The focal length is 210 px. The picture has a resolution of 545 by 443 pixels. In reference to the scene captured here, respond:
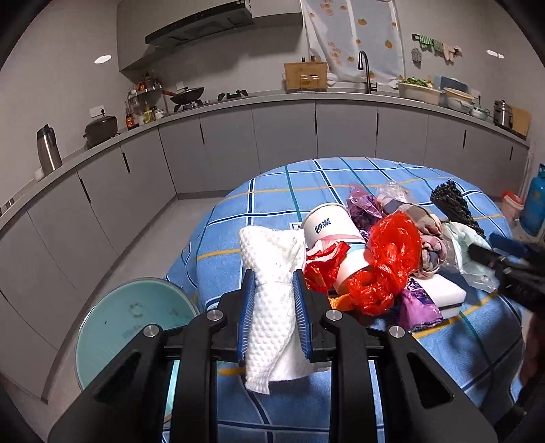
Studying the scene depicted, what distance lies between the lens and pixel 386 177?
0.431 metres

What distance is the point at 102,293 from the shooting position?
93.9cm

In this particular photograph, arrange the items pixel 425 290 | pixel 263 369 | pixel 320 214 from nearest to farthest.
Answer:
pixel 263 369
pixel 425 290
pixel 320 214

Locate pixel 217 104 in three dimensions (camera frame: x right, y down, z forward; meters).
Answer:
(-0.388, -0.839, 1.265)

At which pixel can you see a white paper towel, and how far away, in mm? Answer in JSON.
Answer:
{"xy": [272, 272], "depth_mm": 118}

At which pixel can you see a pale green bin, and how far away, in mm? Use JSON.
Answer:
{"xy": [129, 327], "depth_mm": 271}

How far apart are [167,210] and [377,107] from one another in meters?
1.835

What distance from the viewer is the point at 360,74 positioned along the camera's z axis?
1.405 meters

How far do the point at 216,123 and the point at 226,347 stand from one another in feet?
5.130

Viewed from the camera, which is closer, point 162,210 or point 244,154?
point 244,154

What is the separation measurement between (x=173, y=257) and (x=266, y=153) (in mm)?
955

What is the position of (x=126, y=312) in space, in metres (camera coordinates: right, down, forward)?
(-0.244, 0.147, 0.267)

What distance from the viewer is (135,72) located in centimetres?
146.3

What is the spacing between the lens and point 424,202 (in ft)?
1.098

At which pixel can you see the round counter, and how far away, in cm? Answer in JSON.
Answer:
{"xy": [238, 218], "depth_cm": 33.9}

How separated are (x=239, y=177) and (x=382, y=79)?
161.3 centimetres

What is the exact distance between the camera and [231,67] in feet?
5.034

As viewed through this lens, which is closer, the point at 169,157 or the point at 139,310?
the point at 139,310

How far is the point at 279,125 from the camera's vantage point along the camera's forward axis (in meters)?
1.323

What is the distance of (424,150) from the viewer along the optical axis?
3.967 feet
